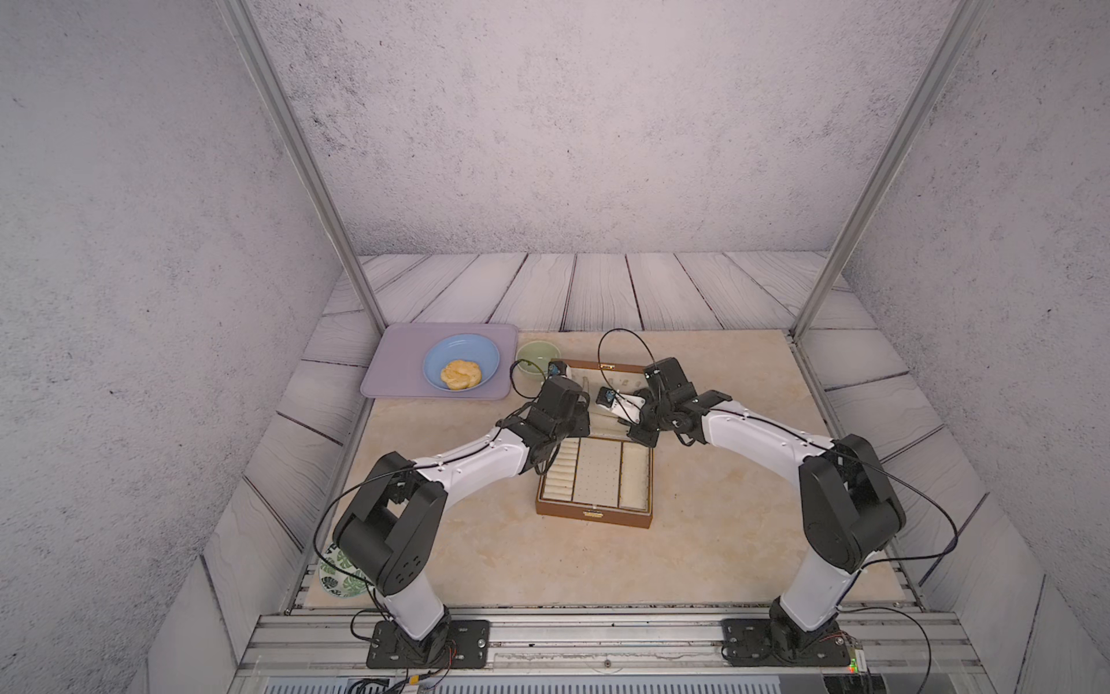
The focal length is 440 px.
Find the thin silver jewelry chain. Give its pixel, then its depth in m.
(480, 513), 0.903 m
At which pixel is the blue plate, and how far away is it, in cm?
(457, 346), 119.0 cm
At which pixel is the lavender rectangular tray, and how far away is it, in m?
(406, 345), 1.208 m
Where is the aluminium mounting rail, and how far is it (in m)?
(663, 642), 0.758 m
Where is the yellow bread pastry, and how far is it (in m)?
(459, 374), 1.096 m
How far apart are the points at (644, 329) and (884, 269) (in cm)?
57.1
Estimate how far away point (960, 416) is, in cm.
75.9
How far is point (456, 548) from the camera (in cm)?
86.0
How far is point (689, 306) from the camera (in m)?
1.208
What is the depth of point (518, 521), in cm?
89.5
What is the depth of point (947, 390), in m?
0.786
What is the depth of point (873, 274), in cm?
97.0
